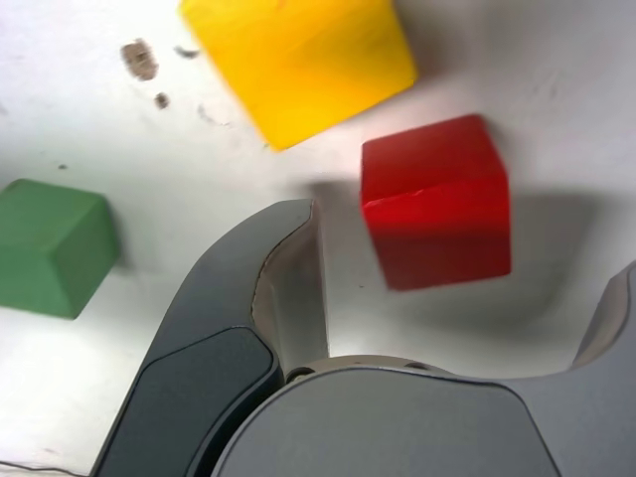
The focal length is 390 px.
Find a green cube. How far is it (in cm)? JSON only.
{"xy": [53, 245], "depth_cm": 14.7}
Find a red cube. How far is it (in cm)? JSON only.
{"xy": [434, 199], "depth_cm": 10.8}
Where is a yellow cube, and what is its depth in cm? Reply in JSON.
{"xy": [299, 59], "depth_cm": 8.6}
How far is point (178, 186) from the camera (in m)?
0.163
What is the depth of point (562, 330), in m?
0.197
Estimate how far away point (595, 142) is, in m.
0.133
